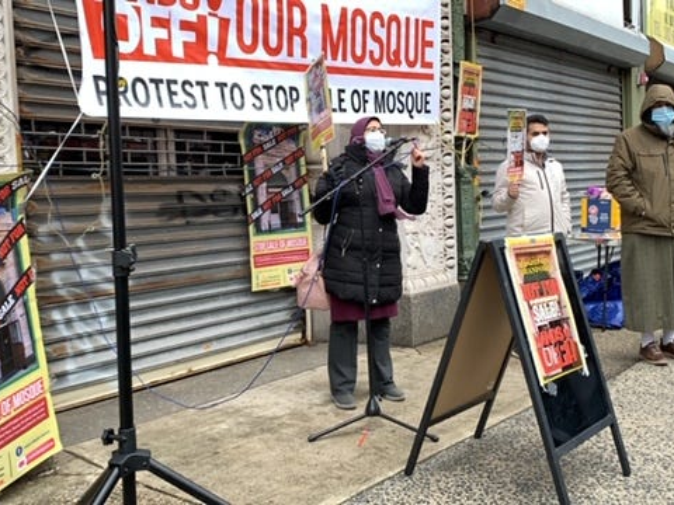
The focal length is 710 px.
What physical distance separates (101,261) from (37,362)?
138 centimetres

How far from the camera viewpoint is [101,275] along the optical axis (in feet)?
15.5

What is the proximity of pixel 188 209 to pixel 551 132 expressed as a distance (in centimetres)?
532

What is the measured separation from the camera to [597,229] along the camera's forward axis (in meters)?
6.85

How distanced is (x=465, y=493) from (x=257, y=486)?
3.21ft

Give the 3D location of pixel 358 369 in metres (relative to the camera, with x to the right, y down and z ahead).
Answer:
(0.17, 0.89, 5.43)

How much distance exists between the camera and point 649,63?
10673 millimetres

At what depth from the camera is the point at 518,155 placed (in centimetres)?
448

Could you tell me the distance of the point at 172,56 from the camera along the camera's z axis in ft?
14.8

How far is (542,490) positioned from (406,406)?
1.38 meters

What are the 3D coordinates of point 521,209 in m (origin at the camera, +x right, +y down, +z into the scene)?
(1.38, -0.32, 5.30)

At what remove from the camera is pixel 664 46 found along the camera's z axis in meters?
10.7

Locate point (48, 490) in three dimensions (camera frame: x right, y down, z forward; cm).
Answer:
(-137, 113, 343)

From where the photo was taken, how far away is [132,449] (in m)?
2.68

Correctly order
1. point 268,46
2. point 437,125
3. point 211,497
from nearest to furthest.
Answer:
point 211,497 < point 268,46 < point 437,125

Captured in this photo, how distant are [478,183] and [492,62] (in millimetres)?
1332

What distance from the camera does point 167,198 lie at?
5078 mm

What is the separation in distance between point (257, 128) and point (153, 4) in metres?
1.36

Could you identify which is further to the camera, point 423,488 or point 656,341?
point 656,341

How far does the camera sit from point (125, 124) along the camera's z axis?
479cm

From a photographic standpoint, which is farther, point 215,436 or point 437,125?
point 437,125

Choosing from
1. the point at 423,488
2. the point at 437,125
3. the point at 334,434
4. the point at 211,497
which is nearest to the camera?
the point at 211,497

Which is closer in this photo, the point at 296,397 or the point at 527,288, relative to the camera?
the point at 527,288
